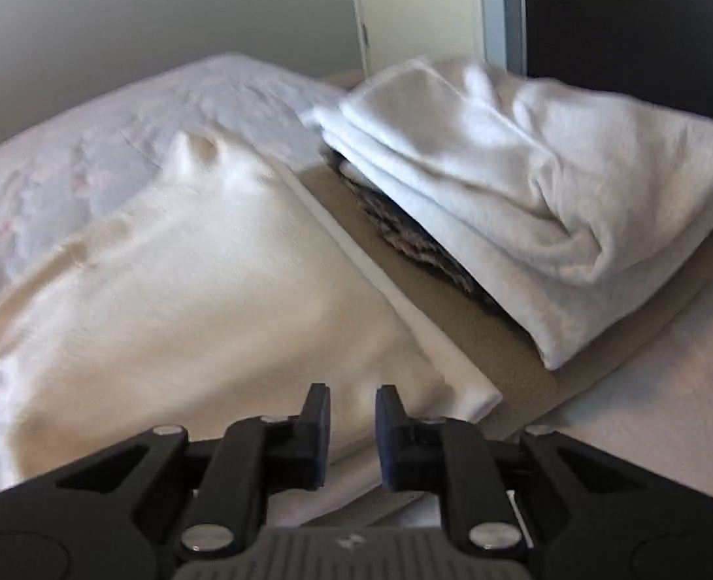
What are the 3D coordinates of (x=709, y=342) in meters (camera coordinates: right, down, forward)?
(0.273, 0.042, 0.305)

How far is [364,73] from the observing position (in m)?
2.300

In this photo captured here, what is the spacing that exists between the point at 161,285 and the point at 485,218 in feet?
0.611

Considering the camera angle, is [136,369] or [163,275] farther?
[163,275]

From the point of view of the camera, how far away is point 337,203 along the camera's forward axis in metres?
0.368

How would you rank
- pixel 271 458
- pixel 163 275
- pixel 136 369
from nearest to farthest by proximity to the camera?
pixel 271 458 → pixel 136 369 → pixel 163 275

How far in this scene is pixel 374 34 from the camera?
2104mm

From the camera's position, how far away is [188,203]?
0.328 m

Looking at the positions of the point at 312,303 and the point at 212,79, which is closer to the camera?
the point at 312,303

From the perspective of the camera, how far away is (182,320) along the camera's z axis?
0.247 metres

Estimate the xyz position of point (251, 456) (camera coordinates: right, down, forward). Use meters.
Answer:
(-0.019, 0.030, 0.082)

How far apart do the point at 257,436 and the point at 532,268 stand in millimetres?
196

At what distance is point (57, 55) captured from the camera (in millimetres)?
1524

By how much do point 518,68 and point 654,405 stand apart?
157.6cm

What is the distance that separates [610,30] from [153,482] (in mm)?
1544

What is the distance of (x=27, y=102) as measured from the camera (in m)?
1.543

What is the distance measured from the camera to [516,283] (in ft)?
0.814
